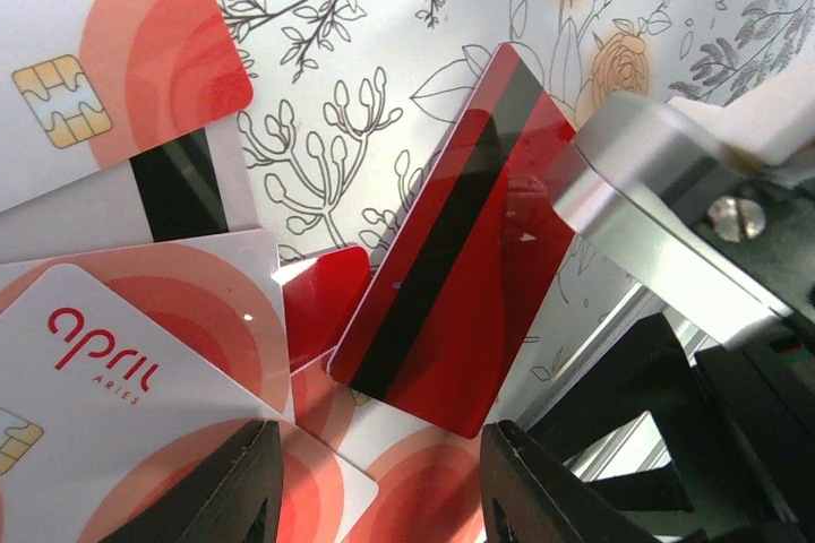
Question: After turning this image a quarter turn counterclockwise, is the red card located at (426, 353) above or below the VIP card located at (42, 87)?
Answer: above

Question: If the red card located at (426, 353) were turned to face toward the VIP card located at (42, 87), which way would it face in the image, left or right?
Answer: left

